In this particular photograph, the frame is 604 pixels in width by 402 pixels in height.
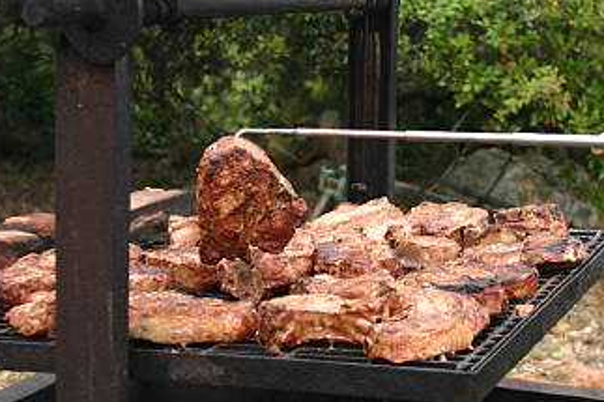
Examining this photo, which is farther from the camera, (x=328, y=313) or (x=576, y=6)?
(x=576, y=6)

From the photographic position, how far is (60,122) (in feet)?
5.70

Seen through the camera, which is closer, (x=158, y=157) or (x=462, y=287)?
(x=462, y=287)

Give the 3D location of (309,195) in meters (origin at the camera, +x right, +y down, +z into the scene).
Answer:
(0.04, -0.03, 6.97)

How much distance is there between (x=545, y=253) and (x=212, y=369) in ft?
2.67

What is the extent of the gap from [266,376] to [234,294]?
348mm

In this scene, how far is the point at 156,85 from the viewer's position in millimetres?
7159

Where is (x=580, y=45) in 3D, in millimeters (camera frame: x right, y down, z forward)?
(1276, -711, 5729)

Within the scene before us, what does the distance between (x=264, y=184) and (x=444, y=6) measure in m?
3.73

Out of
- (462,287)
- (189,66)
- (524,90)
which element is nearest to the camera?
(462,287)

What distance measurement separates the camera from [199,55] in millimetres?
7066

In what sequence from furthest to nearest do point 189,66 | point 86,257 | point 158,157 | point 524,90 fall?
point 158,157, point 189,66, point 524,90, point 86,257

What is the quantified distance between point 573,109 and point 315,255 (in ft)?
12.7

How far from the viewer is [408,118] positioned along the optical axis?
733 cm

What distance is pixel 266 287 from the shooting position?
7.01ft

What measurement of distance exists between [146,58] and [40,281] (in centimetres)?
506

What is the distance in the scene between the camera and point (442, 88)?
6.95 meters

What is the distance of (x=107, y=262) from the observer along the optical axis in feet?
5.73

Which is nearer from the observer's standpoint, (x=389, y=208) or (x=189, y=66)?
(x=389, y=208)

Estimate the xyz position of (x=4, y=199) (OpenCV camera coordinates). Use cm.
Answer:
(-180, -1, 787)

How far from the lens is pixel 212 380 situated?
1853mm

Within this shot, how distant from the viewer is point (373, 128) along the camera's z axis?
119 inches

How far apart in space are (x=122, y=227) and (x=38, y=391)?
3.34 feet
